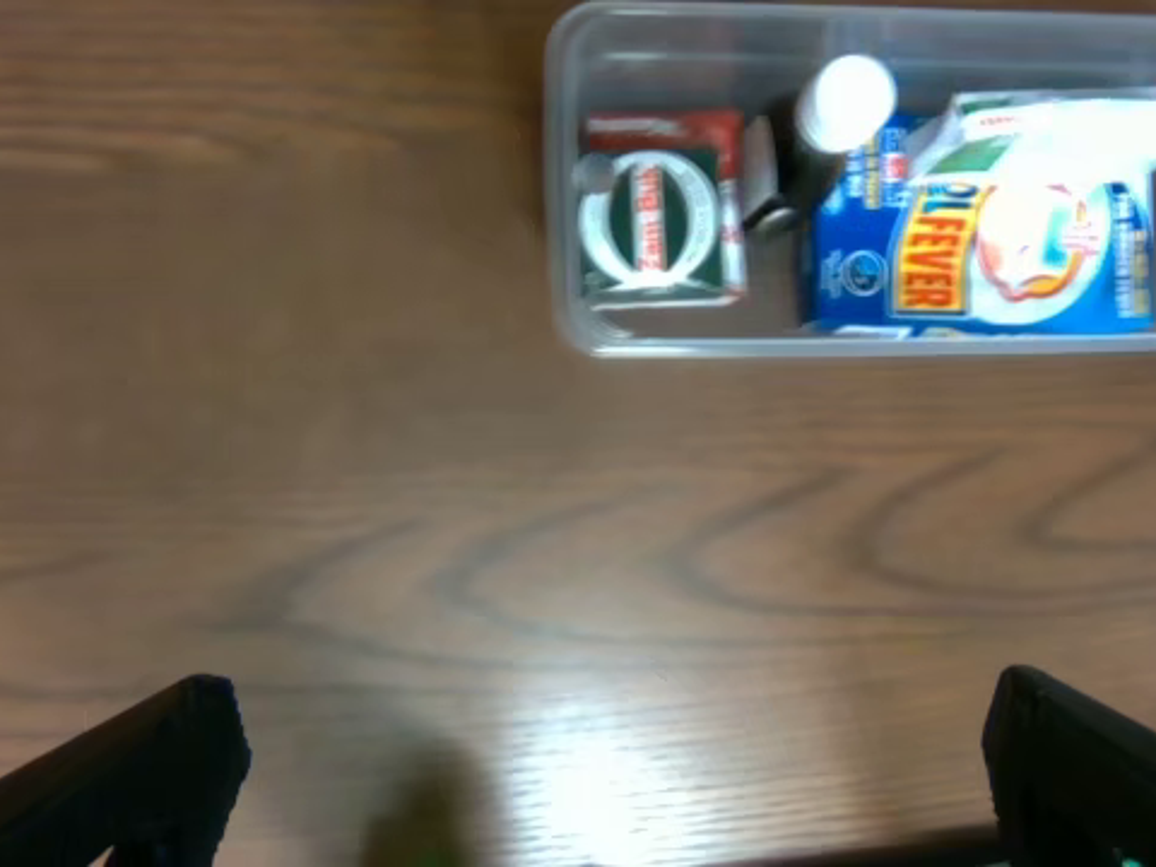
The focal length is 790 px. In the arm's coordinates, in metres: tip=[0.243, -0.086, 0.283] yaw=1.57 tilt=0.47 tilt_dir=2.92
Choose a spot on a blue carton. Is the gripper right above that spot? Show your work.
Blue carton: at (978, 254)
Where the gripper would land: (524, 505)
Offset right in the image ≈ 0.217 m
Offset up in the image ≈ 0.126 m
Image right, in the arm's axes = (cos(yaw), sin(yaw)) = (cos(1.57), sin(1.57)) = (0.001, 1.000)
Image up, in the arm's axes = (-sin(yaw), cos(yaw)) = (-1.000, 0.001)
Move = offset right × image right + offset up × image up = 0.217 × (0.001, 1.000) + 0.126 × (-1.000, 0.001) = (-0.126, 0.217) m
Goal = tip + move = (0.243, -0.086) + (-0.126, 0.217) = (0.117, 0.131) m
Length of the move = √((-0.126)² + 0.217²) = 0.251 m
Lined up (within 0.02 m)? 0.251 ≥ 0.02, so no
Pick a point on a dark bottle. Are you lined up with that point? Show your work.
Dark bottle: at (827, 119)
Where the gripper would land: (524, 505)
Offset right in the image ≈ 0.107 m
Offset up in the image ≈ 0.153 m
Image right, in the arm's axes = (cos(yaw), sin(yaw)) = (cos(1.57), sin(1.57)) = (0.001, 1.000)
Image up, in the arm's axes = (-sin(yaw), cos(yaw)) = (-1.000, 0.001)
Move = offset right × image right + offset up × image up = 0.107 × (0.001, 1.000) + 0.153 × (-1.000, 0.001) = (-0.153, 0.107) m
Goal = tip + move = (0.243, -0.086) + (-0.153, 0.107) = (0.090, 0.021) m
Length of the move = √((-0.153)² + 0.107²) = 0.187 m
Lined up (within 0.02 m)? 0.187 ≥ 0.02, so no
